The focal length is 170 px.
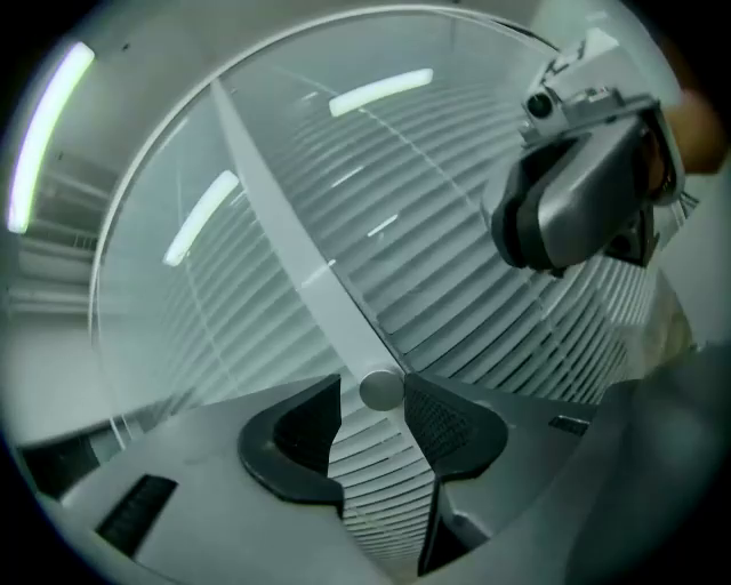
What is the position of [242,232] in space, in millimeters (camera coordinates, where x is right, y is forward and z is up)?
(-164, 192, 78)

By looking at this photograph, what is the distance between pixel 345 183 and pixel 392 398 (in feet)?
0.718

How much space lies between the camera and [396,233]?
17.5 cm

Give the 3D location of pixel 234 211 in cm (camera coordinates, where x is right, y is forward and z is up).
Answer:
(-18.9, 19.8, 11.4)

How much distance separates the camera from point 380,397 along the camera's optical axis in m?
0.087

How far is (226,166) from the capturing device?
215 mm

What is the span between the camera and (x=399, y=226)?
0.574 ft

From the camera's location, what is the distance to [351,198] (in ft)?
0.606

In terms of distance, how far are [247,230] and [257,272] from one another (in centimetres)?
6.3

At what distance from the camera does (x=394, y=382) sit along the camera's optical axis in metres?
0.087

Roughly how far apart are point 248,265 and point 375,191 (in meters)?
0.178

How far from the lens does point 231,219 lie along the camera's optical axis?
19.8cm

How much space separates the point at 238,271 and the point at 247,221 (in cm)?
6.9

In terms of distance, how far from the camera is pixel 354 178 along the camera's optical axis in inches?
7.34

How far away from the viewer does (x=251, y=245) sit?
0.189m

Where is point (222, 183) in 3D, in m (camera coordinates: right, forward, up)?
(-0.246, 0.212, 0.184)
